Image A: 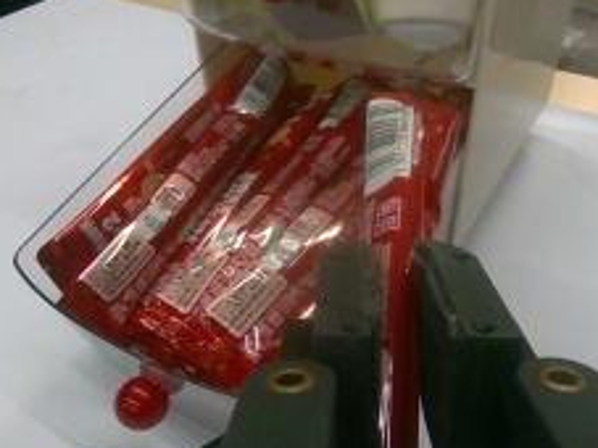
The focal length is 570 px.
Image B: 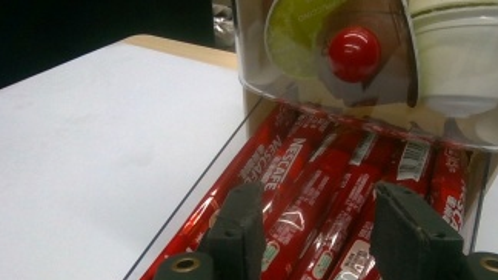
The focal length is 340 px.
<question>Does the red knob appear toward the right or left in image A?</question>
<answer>left</answer>
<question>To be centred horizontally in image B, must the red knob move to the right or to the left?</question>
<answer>left</answer>
